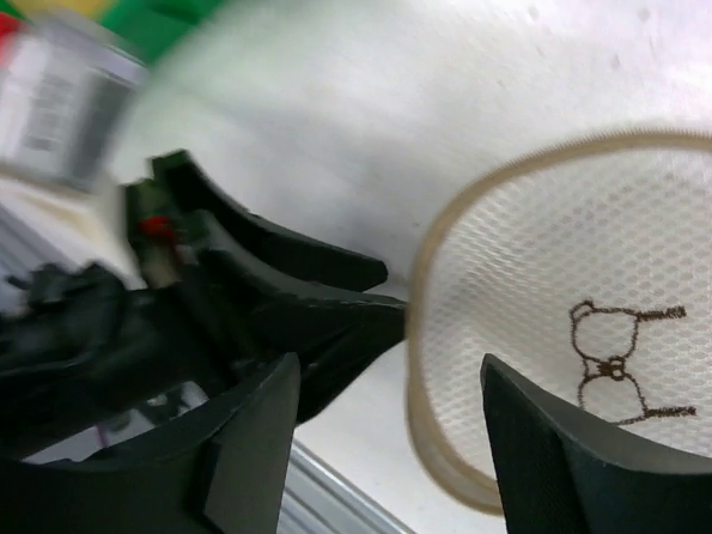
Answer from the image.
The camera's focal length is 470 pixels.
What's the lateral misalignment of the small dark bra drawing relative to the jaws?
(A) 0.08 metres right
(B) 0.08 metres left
(A) 0.08 metres right
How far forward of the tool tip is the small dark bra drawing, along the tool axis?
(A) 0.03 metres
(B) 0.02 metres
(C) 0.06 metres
(B) 0.02 metres
